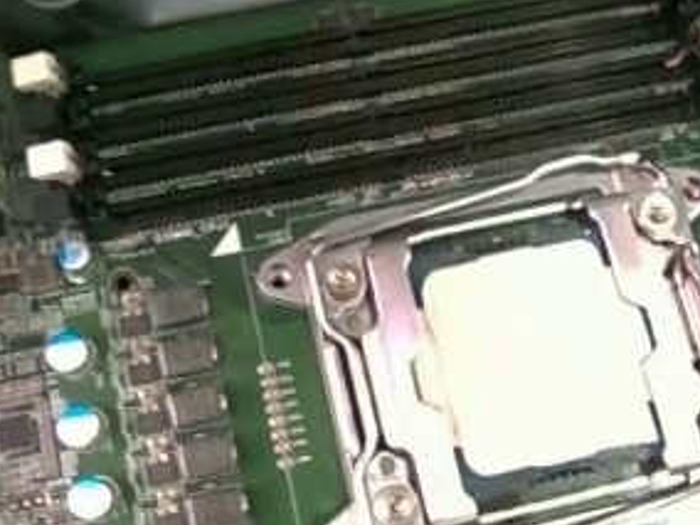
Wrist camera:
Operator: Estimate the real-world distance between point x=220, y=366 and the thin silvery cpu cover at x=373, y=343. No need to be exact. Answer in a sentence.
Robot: A straight line from point x=220, y=366 to the thin silvery cpu cover at x=373, y=343 would be 3 centimeters long.
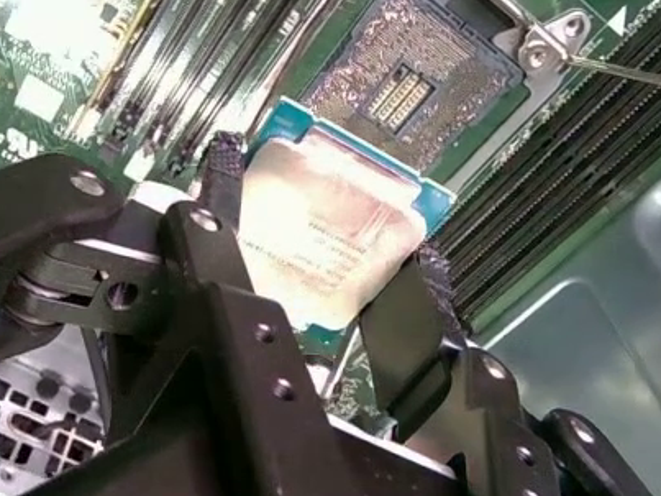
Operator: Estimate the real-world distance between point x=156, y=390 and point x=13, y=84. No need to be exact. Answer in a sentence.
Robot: A straight line from point x=156, y=390 to point x=13, y=84 would be 16 centimeters long.
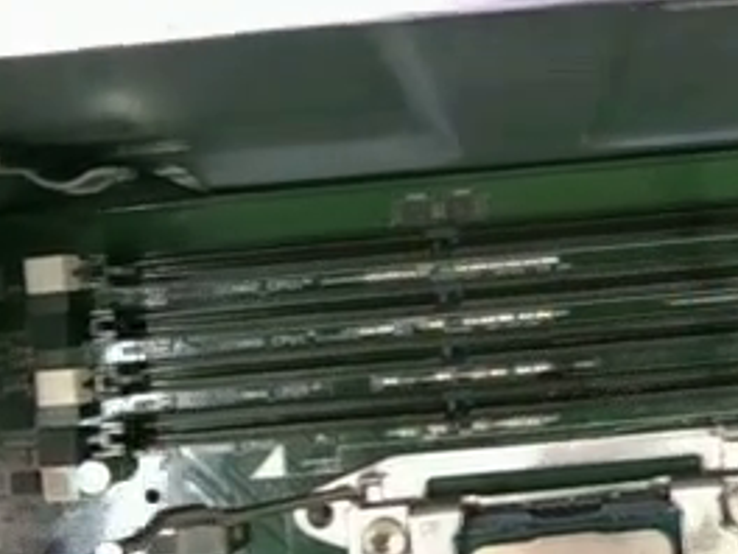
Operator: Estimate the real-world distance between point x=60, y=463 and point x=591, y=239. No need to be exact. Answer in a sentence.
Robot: A straight line from point x=60, y=463 to point x=591, y=239 would be 10 centimeters long.
